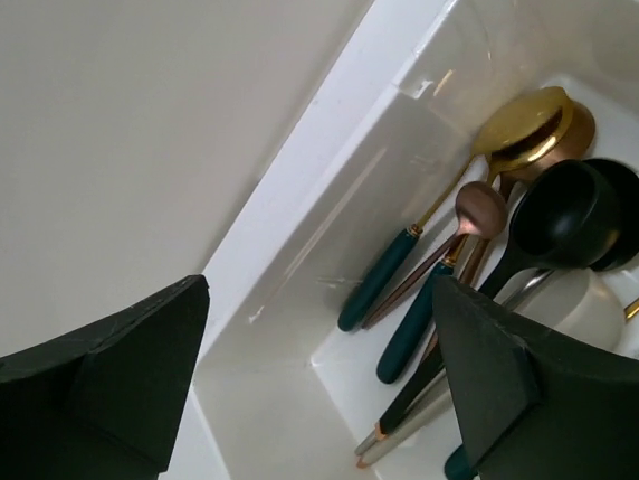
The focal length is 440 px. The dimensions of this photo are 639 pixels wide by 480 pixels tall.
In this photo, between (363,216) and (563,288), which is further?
(363,216)

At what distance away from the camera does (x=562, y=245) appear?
0.17m

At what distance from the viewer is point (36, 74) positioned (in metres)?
0.24

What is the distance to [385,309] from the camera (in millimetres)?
265

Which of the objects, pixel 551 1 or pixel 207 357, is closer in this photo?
pixel 551 1

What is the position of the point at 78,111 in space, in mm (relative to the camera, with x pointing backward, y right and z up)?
(-267, -146, 78)

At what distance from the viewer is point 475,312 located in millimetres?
105

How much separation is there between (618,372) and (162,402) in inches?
3.98

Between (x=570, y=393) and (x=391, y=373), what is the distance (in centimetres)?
20.0

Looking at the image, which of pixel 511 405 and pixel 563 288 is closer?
pixel 511 405

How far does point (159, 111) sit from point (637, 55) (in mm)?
264

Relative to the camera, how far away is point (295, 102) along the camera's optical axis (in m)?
0.35

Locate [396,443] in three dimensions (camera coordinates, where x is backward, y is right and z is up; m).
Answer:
(-0.254, 0.045, -0.119)

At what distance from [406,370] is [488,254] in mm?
85

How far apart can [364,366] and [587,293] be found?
0.472 feet

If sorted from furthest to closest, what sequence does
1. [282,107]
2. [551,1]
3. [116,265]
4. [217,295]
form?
[217,295], [116,265], [282,107], [551,1]

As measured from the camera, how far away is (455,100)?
0.639ft

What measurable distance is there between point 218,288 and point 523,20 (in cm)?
31.9

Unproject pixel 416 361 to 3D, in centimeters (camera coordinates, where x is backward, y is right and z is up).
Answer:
(-25.2, 5.6, -7.1)

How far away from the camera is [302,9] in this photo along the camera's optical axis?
295mm

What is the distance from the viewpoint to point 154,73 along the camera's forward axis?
0.28m

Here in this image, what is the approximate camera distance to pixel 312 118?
1.122ft

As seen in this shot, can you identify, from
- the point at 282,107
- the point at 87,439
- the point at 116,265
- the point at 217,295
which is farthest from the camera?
the point at 217,295
